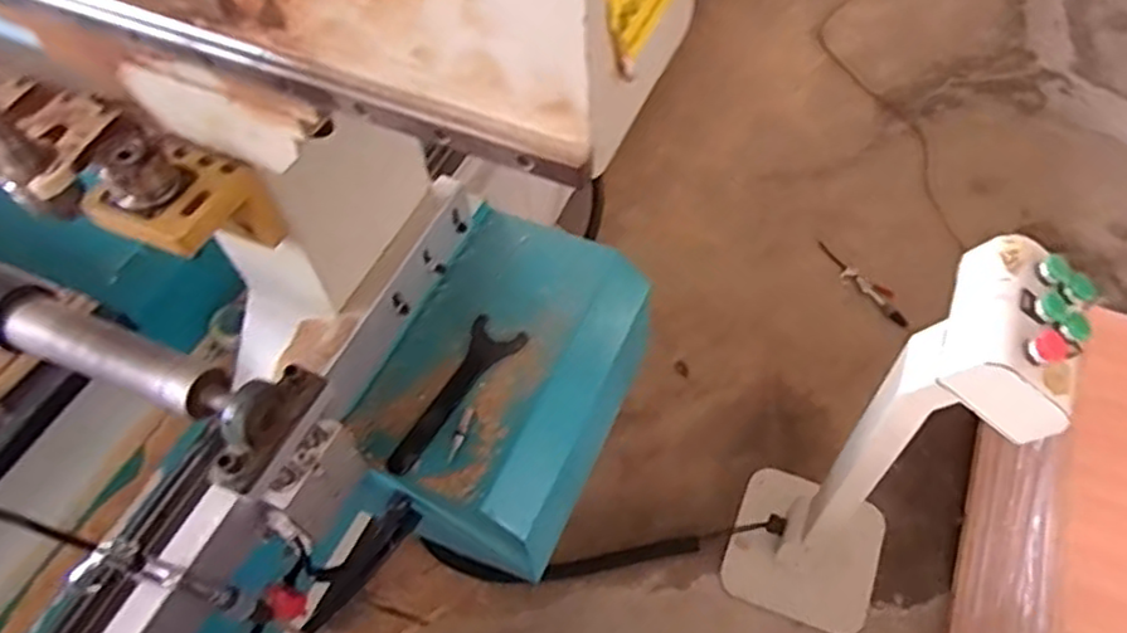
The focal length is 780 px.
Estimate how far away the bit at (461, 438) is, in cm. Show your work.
Edge pixels: (472, 407), (448, 462)
True size across the view: about 7.0 cm
Apparent size = sqrt((472 - 448)^2 + (462 - 407)^2) = 60 px
Depth = focal length * true size / apparent size = 780 * 7.0 / 60 = 91.0 cm
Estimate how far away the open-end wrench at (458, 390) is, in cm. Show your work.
Edge pixels: (520, 331), (389, 473)
True size across the view: about 23.1 cm
Apparent size = sqrt((520 - 389)^2 + (473 - 331)^2) = 193 px
Depth = focal length * true size / apparent size = 780 * 23.1 / 193 = 93.4 cm
